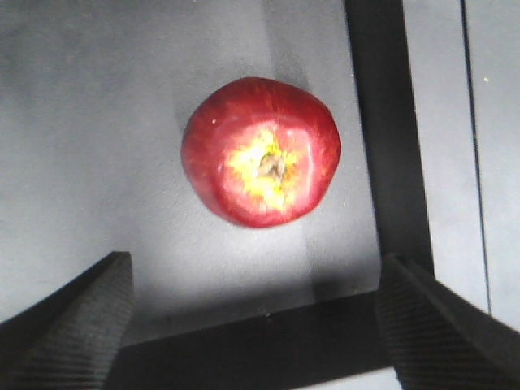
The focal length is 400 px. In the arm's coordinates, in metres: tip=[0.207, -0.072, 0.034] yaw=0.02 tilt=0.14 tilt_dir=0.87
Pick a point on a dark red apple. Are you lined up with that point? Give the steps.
Dark red apple: at (261, 152)
Going straight down, the gripper lands at: (247, 217)
Gap right in the picture ≈ 0.006 m
Gap up in the picture ≈ 0.028 m
Picture right, in the arm's axes = (cos(yaw), sin(yaw)) = (cos(0.02), sin(0.02)) = (1.000, 0.020)
Picture up, in the arm's axes = (-sin(yaw), cos(yaw)) = (-0.020, 1.000)
Move = gap right · picture right + gap up · picture up = 0.006 · (1.000, 0.020) + 0.028 · (-0.020, 1.000) = (0.005, 0.028) m
Goal = tip + move = (0.207, -0.072) + (0.005, 0.028) = (0.212, -0.044) m
Distance to move = √(0.005² + 0.028²) = 0.028 m
Lined up (within 0.02 m)? 0.028 ≥ 0.02, so no
